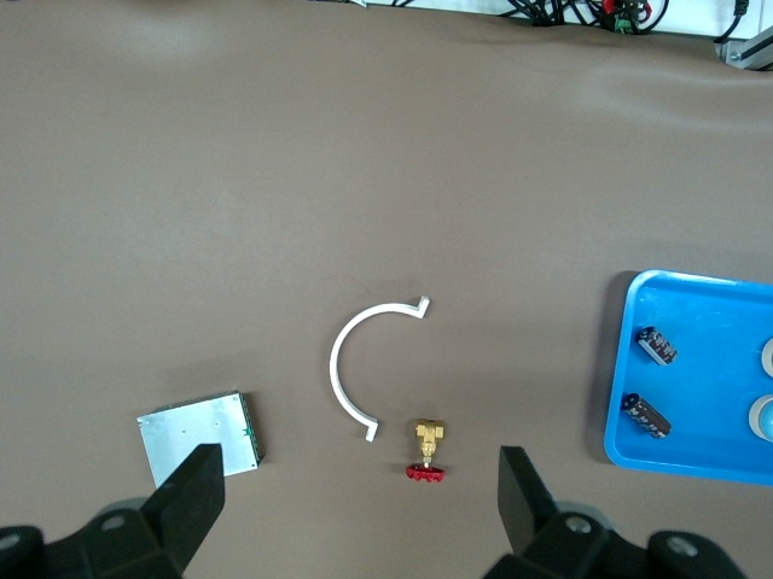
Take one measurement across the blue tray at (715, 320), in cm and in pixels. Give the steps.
Physical size ≈ 26.2 cm
Edge pixels: (687, 475), (710, 277)
Apparent size = √((710 − 687)² + (475 − 277)²) = 199 px
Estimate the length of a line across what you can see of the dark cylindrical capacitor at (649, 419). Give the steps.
Physical size ≈ 6.9 cm
Edge pixels: (625, 397), (665, 434)
Apparent size = √((665 − 625)² + (434 − 397)²) = 54 px
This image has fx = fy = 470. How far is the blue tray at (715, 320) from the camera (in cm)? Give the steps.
Distance = focal length × physical size / apparent size = 470 × 26.2 / 199 = 61.9 cm
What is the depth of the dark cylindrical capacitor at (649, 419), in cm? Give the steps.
Distance = focal length × physical size / apparent size = 470 × 6.9 / 54 = 60.1 cm
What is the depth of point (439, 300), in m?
0.622
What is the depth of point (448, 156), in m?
0.616
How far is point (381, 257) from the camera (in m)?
0.617
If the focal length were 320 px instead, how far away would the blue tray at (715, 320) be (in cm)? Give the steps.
Distance = focal length × physical size / apparent size = 320 × 26.2 / 199 = 42.1 cm
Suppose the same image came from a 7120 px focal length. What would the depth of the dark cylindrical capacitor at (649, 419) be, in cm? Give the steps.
Distance = focal length × physical size / apparent size = 7120 × 6.9 / 54 = 909.8 cm
